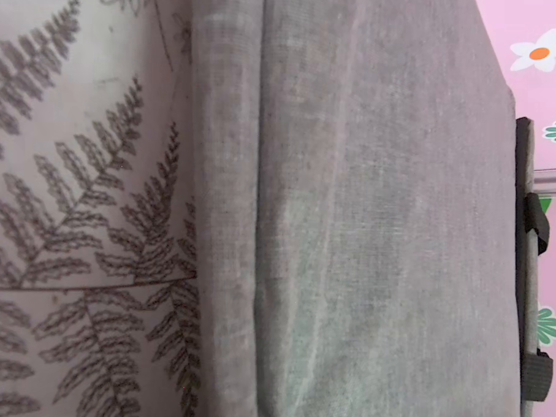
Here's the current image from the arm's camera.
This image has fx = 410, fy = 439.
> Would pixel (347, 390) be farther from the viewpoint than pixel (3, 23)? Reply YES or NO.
YES
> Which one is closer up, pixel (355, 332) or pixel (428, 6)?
pixel (355, 332)
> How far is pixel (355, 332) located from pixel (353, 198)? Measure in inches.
1.4 in
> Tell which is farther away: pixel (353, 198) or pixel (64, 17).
pixel (353, 198)
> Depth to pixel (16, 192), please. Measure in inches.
2.6 in
